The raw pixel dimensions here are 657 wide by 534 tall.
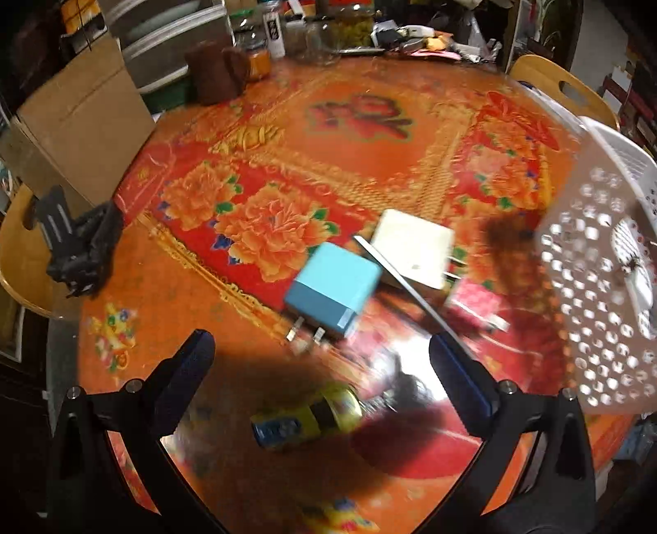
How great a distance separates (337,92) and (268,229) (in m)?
0.26

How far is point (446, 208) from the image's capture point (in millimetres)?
206

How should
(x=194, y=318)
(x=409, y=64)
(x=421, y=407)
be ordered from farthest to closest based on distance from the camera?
(x=409, y=64)
(x=194, y=318)
(x=421, y=407)

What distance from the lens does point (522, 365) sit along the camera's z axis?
5.30 inches

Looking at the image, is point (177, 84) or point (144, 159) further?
point (177, 84)

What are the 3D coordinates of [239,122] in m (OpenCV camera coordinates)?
(-0.116, -0.195, 0.309)

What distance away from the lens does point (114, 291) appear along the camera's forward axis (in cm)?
19.9

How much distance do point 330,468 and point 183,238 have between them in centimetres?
23.1

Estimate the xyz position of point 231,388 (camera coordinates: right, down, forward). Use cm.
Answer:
(-6.3, 9.1, 15.4)

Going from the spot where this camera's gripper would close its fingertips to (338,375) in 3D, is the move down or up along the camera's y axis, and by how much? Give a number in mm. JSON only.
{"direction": "down", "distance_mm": 41}

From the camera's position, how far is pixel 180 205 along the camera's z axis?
24.1cm

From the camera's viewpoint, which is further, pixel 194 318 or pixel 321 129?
pixel 321 129

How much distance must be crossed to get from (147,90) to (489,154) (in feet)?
1.98

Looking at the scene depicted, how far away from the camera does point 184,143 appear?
304mm

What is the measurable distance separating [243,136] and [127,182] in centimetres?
19.3

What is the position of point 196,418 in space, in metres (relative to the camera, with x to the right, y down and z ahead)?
(-0.091, 0.117, 0.143)

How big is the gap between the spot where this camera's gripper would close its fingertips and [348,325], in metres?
0.02

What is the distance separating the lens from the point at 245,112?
0.32 metres

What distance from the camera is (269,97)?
33.9cm

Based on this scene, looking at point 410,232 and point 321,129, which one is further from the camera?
point 321,129

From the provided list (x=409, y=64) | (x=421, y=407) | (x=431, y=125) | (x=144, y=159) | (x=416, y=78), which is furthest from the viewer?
(x=409, y=64)

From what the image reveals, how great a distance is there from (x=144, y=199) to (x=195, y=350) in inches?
10.49

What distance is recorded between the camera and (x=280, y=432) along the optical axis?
113 mm

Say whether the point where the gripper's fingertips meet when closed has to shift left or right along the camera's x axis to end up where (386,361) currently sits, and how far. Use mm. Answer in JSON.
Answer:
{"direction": "right", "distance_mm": 44}

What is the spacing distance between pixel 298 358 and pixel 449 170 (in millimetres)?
229

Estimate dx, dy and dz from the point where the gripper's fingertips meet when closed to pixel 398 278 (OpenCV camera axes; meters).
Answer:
(0.048, -0.023, 0.021)

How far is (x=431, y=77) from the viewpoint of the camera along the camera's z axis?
0.35 metres
